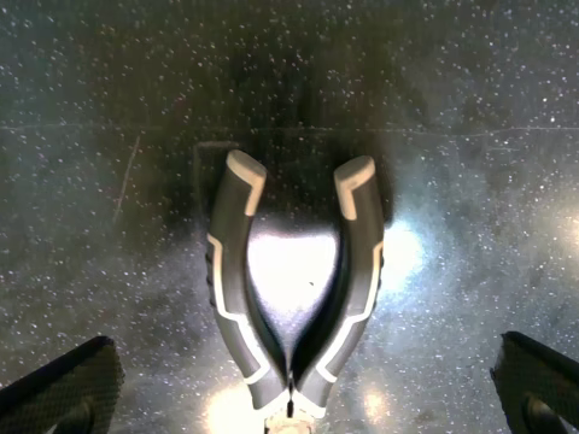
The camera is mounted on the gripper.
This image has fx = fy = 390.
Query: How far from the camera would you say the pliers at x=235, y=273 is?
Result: 121 millimetres
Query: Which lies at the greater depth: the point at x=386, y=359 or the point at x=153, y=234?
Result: the point at x=386, y=359
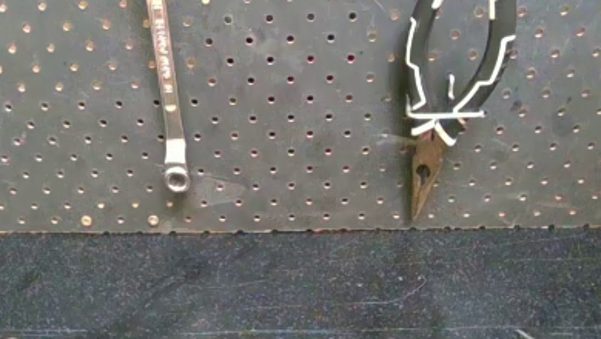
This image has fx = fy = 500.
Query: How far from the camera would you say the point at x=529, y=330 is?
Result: 301 millimetres
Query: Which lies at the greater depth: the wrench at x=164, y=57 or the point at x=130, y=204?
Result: the point at x=130, y=204
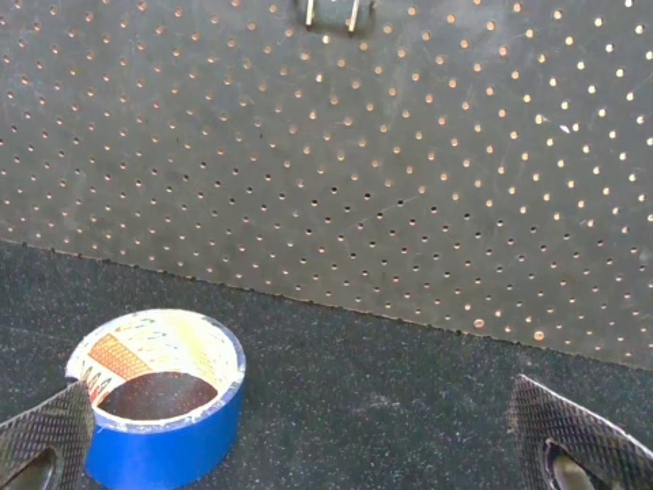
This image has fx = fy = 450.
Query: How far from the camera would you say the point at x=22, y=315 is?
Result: 307 millimetres
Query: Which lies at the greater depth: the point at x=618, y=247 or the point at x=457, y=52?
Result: the point at x=618, y=247
